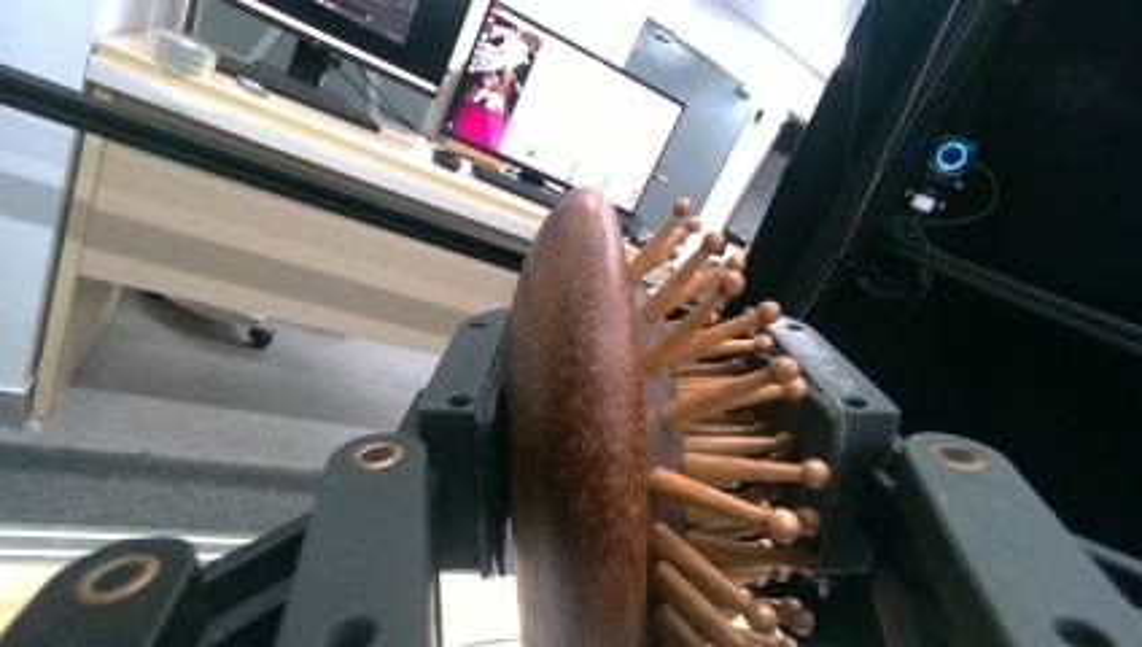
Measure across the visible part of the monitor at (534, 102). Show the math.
Real span ≈ 59.8 cm
Opposite edges: (466, 66), (654, 166)
Apparent span = sqrt((654 - 466)^2 + (166 - 66)^2) = 213 px
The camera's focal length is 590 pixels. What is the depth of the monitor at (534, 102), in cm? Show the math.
Distance = focal length * real span / apparent span = 590 * 59.8 / 213 = 165.6 cm
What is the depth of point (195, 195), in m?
1.086
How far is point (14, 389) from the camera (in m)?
1.084
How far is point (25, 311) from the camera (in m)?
1.035
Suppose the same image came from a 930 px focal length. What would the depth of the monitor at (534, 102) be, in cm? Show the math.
Distance = focal length * real span / apparent span = 930 * 59.8 / 213 = 261.1 cm
